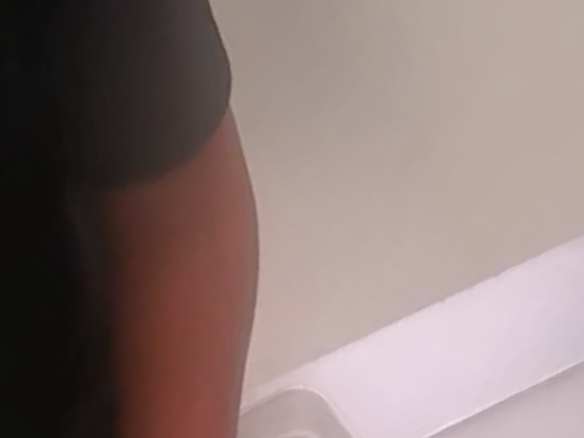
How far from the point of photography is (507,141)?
7.399 ft

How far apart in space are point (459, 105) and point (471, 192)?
0.254m

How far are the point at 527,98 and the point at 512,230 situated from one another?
40.6cm

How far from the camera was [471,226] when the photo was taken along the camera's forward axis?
2.393 meters

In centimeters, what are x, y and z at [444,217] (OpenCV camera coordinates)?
(45.1, -0.5, 240.6)

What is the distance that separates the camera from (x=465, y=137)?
7.570 feet

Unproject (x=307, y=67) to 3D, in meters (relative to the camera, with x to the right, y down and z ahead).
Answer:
(0.044, -0.437, 2.345)

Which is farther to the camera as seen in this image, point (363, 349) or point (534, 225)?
point (534, 225)

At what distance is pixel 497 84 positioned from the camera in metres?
2.181

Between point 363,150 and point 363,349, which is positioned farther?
point 363,150

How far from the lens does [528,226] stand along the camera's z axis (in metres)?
2.297

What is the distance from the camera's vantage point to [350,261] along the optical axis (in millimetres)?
2458

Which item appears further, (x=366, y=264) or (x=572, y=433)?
(x=366, y=264)

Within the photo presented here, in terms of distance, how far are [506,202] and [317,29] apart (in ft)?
2.391

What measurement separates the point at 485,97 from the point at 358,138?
38.3 centimetres

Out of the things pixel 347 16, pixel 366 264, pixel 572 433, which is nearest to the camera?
pixel 572 433

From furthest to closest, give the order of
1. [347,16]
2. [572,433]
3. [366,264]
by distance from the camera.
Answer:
[366,264] → [347,16] → [572,433]

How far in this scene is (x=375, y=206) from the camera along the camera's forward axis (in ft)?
8.145

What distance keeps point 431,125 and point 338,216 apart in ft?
1.302

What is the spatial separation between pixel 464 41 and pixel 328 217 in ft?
2.230

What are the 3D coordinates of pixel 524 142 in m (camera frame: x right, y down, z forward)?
(0.637, -0.209, 2.234)

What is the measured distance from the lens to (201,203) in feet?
1.246

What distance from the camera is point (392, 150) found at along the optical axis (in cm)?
239.8
